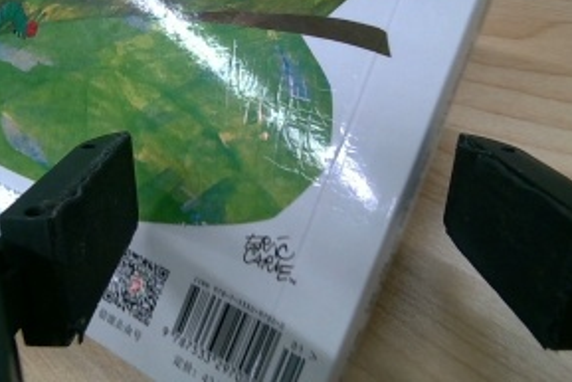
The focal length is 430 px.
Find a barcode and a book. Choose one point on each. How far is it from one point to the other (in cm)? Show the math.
Barcode: at (224, 331), depth ~ 9.6 cm
Book: at (252, 34), depth ~ 10.5 cm
Offset across the image ~ 6.9 cm
Depth offset = 10.5 - 9.6 = 0.9 cm
Distance = sqrt(offset across the image**2 + depth offset**2) = sqrt(6.9**2 + 0.9**2) = 7.0 cm
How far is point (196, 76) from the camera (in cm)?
10.0
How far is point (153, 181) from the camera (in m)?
0.093
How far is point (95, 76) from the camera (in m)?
0.103
